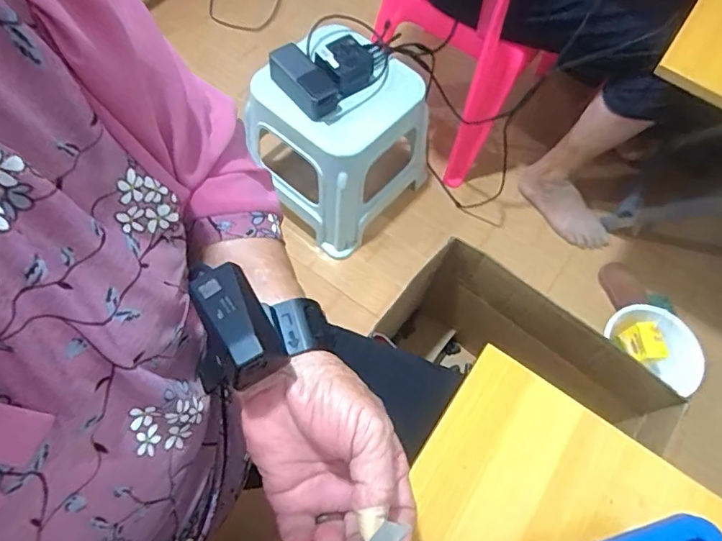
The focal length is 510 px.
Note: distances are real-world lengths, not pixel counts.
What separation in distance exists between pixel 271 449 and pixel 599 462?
0.274m

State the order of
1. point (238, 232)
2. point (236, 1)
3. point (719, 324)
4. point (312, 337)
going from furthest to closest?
point (236, 1) > point (719, 324) > point (238, 232) > point (312, 337)

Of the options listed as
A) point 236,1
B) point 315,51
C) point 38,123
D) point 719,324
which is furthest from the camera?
point 236,1

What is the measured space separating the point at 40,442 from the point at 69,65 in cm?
18.4

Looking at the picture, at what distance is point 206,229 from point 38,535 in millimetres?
195

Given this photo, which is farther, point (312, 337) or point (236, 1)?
point (236, 1)

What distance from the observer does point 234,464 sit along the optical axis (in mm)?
431

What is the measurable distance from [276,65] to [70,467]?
0.740 m

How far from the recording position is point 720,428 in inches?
38.65

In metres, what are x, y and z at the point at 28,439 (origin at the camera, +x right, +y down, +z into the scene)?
(-0.164, 0.084, 0.250)

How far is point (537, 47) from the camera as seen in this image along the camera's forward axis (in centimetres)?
88.7

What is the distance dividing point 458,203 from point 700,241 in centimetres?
55.0

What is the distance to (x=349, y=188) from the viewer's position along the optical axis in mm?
887

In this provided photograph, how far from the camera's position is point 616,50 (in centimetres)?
80.4

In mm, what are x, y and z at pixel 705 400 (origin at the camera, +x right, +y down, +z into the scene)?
(679, 256, 1002)

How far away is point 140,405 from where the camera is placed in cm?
29.5

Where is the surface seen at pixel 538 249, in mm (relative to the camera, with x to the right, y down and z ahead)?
(386, -46, 1106)

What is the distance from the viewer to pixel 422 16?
3.178 feet

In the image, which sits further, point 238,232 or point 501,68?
point 501,68

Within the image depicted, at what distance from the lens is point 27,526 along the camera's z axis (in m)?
0.259

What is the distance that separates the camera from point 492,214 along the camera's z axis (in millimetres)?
1149

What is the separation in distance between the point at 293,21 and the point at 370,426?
60.41 inches
